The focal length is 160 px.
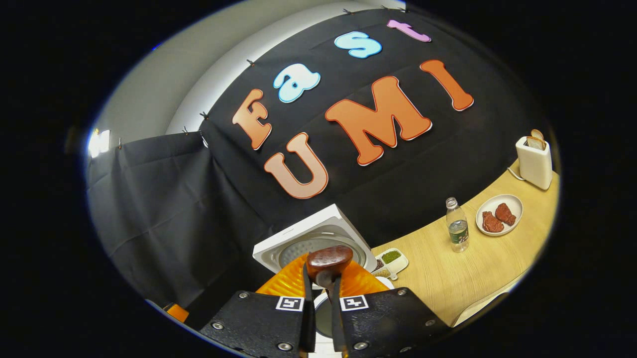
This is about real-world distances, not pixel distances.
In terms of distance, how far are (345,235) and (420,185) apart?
0.507 m

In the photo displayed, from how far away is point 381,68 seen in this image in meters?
0.472

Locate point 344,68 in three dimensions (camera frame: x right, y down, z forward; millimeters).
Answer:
(106, -574, 528)

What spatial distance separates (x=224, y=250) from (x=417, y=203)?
950 mm

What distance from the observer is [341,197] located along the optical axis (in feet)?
2.370

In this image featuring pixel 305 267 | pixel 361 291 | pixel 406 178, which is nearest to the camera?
pixel 361 291

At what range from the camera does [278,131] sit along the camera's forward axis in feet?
2.397

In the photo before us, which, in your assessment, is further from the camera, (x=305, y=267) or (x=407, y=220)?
(x=407, y=220)

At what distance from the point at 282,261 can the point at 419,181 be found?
1.986 ft

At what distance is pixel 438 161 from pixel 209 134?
1.394 m

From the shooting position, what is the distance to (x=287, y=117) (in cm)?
69.6

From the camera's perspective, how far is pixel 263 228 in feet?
2.934

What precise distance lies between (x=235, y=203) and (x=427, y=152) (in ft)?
3.456

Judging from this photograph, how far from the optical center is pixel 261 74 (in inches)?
26.18

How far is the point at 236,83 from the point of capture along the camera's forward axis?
72.4 cm

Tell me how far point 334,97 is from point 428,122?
412 millimetres

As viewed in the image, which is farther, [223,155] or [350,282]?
[223,155]

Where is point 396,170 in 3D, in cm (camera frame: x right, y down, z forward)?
(31.1, -5.6, 60.2)

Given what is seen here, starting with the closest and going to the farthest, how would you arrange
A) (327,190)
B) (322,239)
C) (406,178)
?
1. (322,239)
2. (406,178)
3. (327,190)

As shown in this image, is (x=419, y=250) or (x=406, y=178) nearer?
(x=419, y=250)

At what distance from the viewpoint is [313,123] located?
0.659 meters

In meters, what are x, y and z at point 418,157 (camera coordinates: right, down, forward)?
(0.396, -0.115, 0.554)

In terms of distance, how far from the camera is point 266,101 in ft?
2.311
